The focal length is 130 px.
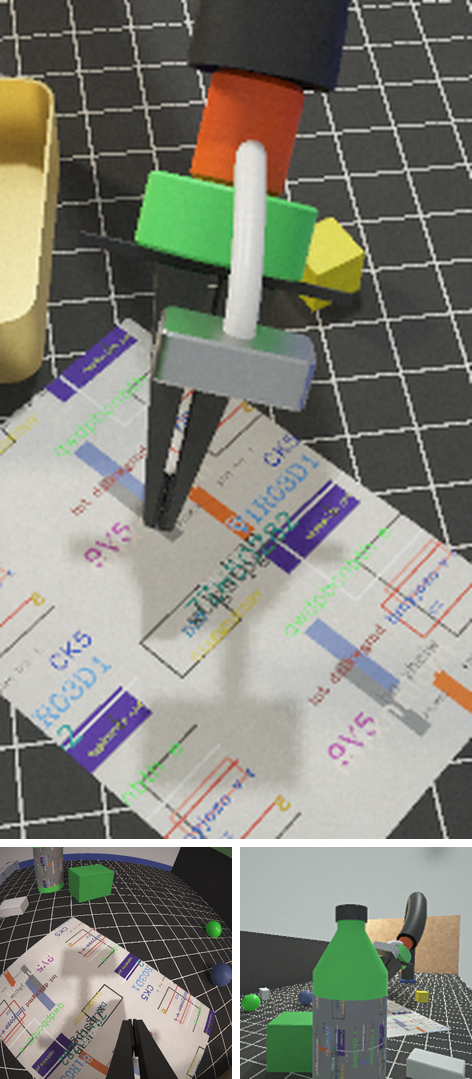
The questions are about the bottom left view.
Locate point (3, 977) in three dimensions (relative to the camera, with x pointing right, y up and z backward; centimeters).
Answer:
(-15.9, -2.0, -13.8)

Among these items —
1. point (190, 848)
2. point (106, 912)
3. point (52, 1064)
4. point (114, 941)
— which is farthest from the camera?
point (190, 848)

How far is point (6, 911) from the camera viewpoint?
7.34 inches

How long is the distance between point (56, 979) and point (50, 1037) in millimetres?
71

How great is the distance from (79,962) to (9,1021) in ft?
0.404

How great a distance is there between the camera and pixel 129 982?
17.0cm

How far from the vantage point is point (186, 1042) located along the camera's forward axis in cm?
13.4

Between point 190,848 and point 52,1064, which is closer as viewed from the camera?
point 52,1064

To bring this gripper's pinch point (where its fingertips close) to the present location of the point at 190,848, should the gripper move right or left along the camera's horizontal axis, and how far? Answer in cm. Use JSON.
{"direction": "right", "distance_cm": 34.4}

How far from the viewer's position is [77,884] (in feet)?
0.699

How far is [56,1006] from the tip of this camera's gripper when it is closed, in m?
0.090

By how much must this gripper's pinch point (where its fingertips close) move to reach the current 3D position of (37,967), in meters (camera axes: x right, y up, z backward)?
(-0.119, 0.043, -0.061)

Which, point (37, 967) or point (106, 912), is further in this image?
point (106, 912)

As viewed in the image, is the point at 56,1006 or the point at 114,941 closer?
the point at 56,1006

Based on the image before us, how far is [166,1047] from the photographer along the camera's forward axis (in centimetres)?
12.9

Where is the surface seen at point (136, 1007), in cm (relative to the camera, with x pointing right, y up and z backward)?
(2.5, -5.4, -15.3)

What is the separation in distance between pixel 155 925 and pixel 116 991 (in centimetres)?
15.9

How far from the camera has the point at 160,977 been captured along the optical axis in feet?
0.596

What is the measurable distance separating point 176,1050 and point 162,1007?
0.200ft

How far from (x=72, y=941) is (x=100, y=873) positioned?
0.486ft

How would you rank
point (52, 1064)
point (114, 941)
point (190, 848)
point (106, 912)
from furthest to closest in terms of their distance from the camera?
point (190, 848) → point (106, 912) → point (114, 941) → point (52, 1064)

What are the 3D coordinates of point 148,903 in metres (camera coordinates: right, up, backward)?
(0.080, 0.146, -0.290)

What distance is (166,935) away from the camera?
0.234 metres

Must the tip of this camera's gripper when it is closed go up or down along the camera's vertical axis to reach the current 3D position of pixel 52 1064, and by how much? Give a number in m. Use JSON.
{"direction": "down", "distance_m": 0.059}

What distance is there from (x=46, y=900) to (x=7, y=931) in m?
0.107

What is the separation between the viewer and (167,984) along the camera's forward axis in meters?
0.177

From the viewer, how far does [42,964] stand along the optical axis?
0.161 m
